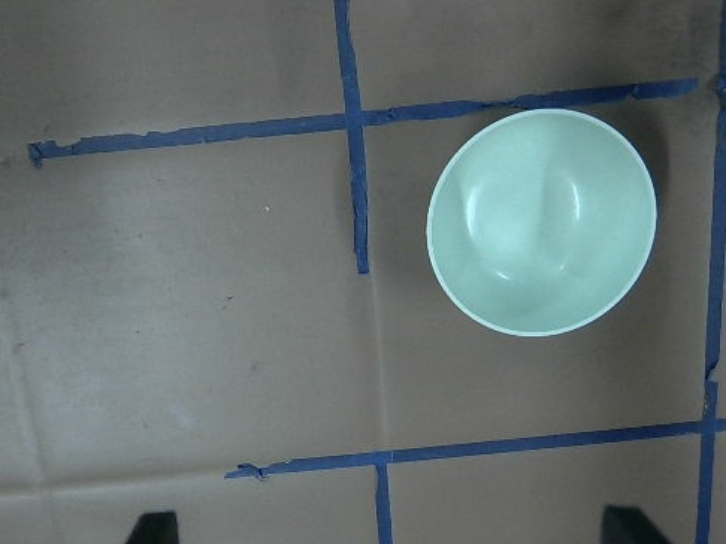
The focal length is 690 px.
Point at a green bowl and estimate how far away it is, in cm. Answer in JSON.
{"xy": [543, 211], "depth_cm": 44.9}
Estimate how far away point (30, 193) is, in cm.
44.4
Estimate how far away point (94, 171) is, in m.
0.44
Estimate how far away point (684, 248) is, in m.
0.46
